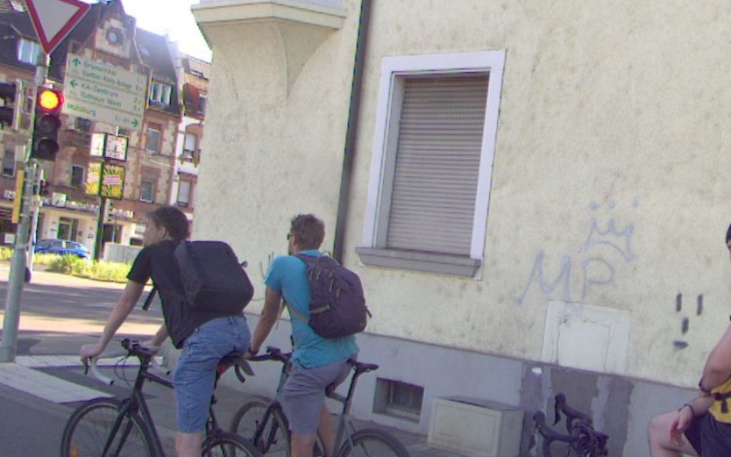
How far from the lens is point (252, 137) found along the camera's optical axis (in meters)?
10.4

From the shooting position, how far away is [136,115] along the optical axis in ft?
39.3

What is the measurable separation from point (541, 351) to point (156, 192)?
6477 cm

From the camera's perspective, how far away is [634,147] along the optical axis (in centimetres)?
716

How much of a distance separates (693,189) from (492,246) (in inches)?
79.3

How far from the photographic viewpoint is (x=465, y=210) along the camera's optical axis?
848cm

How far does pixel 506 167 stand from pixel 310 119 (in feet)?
8.73

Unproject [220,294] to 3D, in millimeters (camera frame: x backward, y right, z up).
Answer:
(-4422, -681, -314)

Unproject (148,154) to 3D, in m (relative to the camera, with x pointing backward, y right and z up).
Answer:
(-69.35, -15.60, 5.10)

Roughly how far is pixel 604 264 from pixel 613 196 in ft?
1.87

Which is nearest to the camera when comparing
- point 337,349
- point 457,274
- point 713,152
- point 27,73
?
point 337,349

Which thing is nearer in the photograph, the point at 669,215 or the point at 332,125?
the point at 669,215

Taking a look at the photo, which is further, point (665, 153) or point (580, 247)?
point (580, 247)

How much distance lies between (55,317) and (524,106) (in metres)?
13.2

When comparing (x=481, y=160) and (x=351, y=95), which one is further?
(x=351, y=95)

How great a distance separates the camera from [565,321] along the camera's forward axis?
7.42m

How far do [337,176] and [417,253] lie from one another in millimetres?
1360

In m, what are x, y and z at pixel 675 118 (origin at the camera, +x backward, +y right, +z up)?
(-6.93, 2.56, 0.89)

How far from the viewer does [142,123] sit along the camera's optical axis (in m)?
11.9

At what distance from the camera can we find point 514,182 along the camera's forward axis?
26.1 feet

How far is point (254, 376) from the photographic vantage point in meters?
4.66

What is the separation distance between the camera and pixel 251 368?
473 cm

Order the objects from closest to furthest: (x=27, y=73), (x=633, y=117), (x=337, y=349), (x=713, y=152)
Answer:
1. (x=337, y=349)
2. (x=713, y=152)
3. (x=633, y=117)
4. (x=27, y=73)
